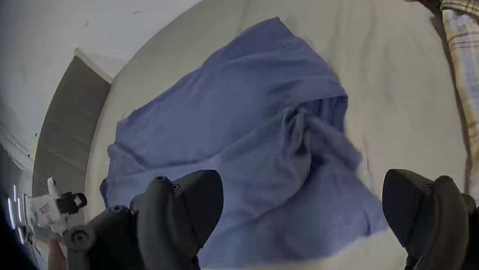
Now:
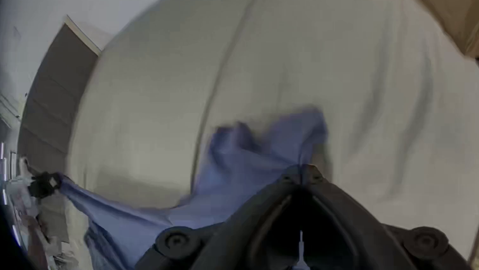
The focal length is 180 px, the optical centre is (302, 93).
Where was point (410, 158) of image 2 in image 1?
[368, 64]
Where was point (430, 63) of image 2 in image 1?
[376, 11]
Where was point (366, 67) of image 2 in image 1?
[328, 22]
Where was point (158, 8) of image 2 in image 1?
[164, 30]
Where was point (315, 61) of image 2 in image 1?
[293, 27]
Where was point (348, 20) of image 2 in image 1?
[314, 0]
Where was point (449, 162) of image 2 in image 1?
[403, 63]
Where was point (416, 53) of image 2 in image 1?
[365, 7]
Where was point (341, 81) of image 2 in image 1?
[311, 33]
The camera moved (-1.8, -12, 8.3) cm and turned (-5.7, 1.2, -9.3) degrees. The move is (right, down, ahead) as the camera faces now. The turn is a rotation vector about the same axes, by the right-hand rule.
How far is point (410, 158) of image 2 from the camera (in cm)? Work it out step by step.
Match in image 1: (368, 64)
Lens distortion: too large to triangulate
Depth ≈ 16.4 cm
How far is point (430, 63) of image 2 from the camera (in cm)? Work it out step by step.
Match in image 1: (376, 11)
Lens distortion: too large to triangulate
Depth ≈ 20.9 cm
